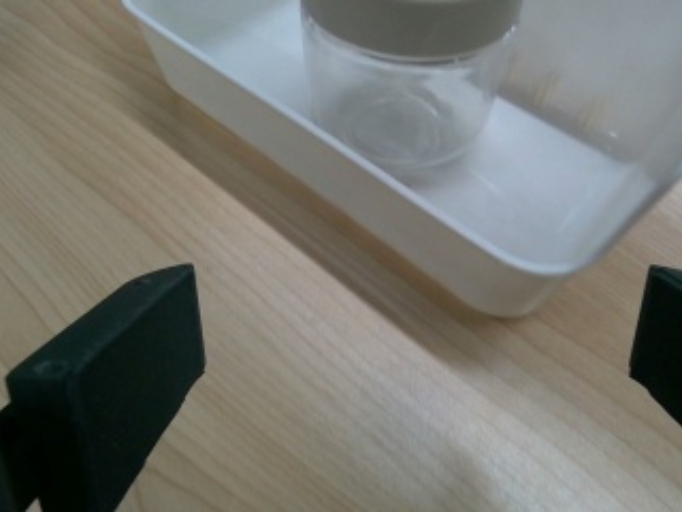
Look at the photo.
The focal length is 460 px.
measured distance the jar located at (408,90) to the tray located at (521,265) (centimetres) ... 7.4
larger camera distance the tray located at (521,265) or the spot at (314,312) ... spot at (314,312)
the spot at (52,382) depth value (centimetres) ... 5.8
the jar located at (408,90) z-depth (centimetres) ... 16.1
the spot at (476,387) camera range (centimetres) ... 16.1
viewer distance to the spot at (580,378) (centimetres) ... 16.2
